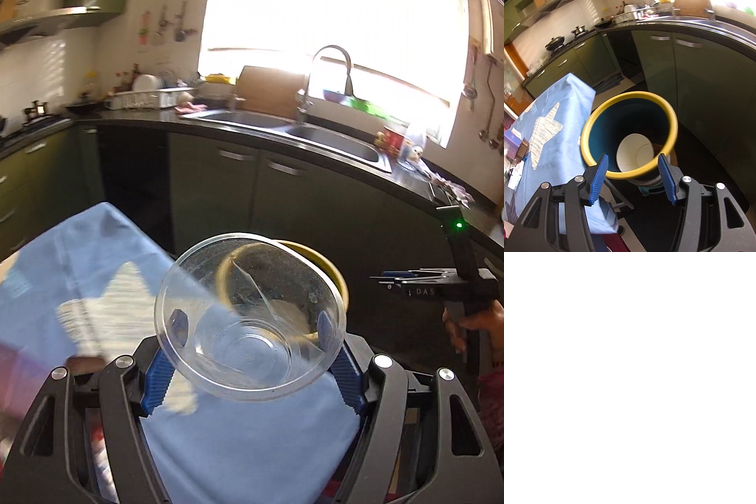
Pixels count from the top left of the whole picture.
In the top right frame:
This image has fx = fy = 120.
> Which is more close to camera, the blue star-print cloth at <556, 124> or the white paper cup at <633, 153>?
the blue star-print cloth
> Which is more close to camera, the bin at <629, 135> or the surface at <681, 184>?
the surface at <681, 184>
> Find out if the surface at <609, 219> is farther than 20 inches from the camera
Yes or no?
no
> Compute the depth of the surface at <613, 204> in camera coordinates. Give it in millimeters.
about 698 millimeters
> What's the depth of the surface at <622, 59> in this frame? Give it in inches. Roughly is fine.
about 46 inches
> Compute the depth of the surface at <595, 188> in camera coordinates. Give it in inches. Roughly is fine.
about 3 inches
